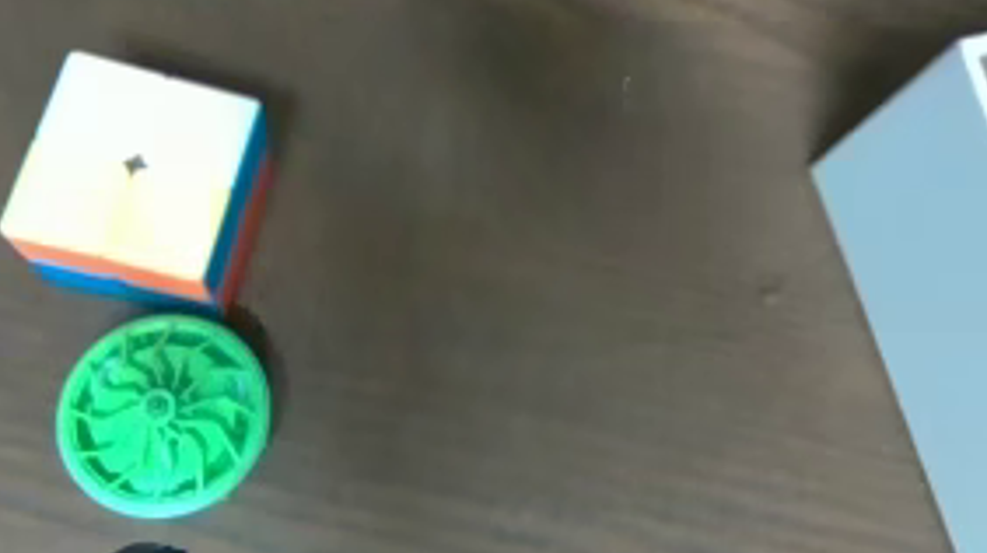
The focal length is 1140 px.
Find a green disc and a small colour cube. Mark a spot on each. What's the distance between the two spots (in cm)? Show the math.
Green disc: at (162, 400), depth ~ 28.8 cm
Small colour cube: at (131, 208), depth ~ 27.7 cm
Difference across the image ~ 4.9 cm
Depth difference = 28.8 - 27.7 = 1.1 cm
Distance = sqrt(difference across the image**2 + depth difference**2) = sqrt(4.9**2 + 1.1**2) = 5.0 cm
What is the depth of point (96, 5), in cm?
34.2
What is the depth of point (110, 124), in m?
0.281
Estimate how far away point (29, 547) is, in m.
0.295
